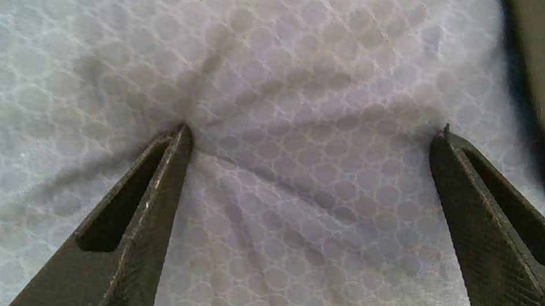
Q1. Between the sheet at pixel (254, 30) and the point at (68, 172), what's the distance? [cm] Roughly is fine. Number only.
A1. 8

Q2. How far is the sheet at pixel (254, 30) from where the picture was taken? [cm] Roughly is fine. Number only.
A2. 12

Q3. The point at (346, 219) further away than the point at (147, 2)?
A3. yes

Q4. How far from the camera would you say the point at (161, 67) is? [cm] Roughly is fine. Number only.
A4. 12

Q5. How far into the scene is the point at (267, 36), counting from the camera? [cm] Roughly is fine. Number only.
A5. 12

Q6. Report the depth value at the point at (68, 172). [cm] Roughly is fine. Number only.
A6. 12

